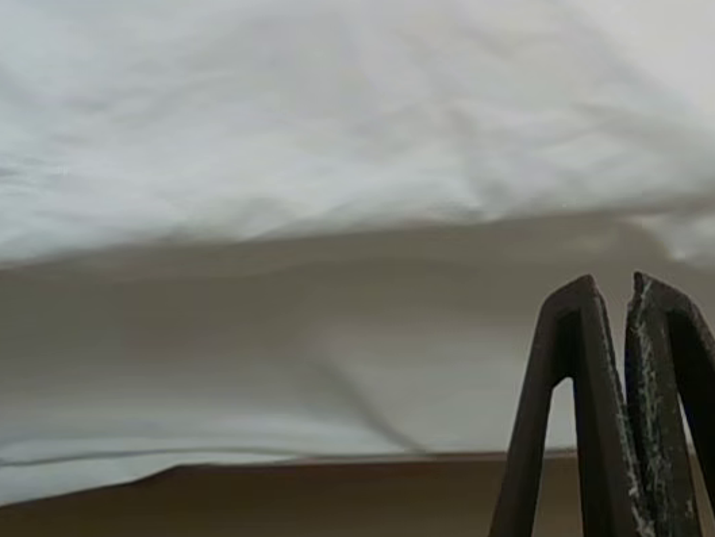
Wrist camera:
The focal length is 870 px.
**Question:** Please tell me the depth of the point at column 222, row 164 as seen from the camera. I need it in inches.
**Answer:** 15.5 inches

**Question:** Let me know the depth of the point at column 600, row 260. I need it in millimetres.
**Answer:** 404 millimetres

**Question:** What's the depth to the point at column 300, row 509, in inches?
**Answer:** 28.1 inches

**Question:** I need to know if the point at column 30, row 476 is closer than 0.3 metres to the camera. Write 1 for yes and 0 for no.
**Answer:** 0

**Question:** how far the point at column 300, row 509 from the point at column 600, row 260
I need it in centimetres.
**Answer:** 40.1 centimetres

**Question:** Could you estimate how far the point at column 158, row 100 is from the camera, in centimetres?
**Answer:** 40.6 centimetres

